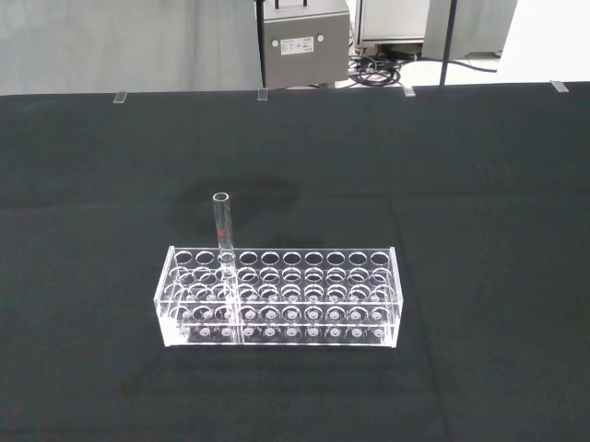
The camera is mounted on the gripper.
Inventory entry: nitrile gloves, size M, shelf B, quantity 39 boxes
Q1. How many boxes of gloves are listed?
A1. 39 boxes

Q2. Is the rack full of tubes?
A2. No, most of its holes are empty.

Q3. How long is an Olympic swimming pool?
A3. An Olympic swimming pool is 50 metres long.

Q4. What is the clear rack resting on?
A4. The clear rack is on a black cloth.

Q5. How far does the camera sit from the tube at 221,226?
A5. That's 58.3 cm.

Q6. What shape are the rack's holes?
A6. Round

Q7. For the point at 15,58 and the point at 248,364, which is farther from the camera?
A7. The point at 15,58 is deeper.

